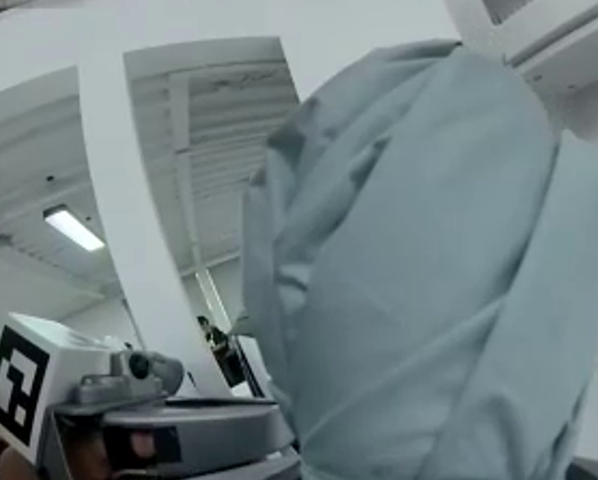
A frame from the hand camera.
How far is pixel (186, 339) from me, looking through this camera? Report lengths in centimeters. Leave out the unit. 126.3
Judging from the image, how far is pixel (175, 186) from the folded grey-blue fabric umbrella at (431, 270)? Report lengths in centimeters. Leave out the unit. 350.4
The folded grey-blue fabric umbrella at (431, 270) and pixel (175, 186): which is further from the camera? pixel (175, 186)
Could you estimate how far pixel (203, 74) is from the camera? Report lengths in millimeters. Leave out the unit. 1883
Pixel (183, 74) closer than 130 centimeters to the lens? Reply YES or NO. NO.
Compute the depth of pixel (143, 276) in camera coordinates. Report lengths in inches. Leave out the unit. 50.7
